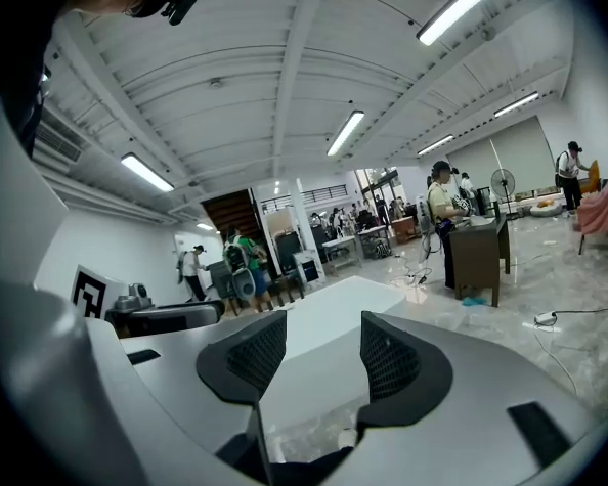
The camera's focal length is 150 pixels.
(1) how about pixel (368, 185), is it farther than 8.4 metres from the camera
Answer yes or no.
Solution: No.
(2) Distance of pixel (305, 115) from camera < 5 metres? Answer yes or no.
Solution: Yes.
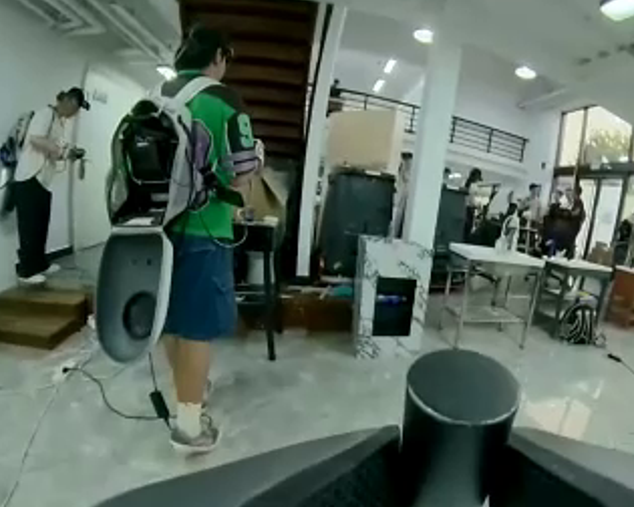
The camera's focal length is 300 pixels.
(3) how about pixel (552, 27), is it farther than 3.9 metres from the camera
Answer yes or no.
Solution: No.
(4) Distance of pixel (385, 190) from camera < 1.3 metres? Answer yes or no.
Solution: No.
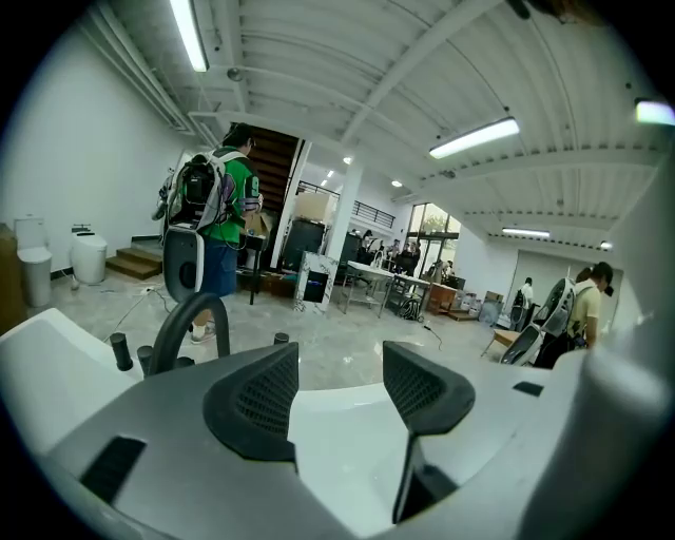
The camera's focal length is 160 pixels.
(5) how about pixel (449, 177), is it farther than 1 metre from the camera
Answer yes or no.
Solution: Yes.
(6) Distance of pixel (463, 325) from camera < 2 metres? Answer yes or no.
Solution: No.
